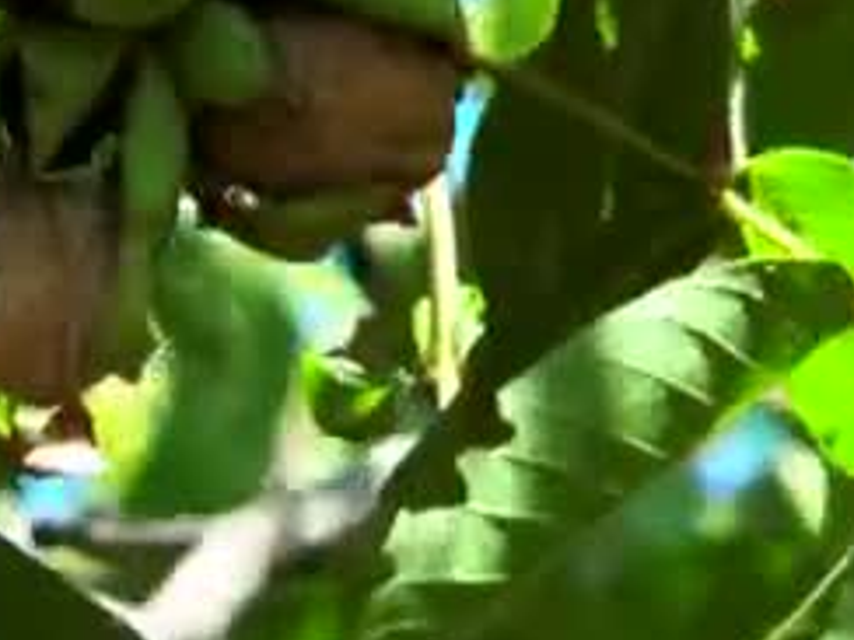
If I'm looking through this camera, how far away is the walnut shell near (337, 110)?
0.997 metres
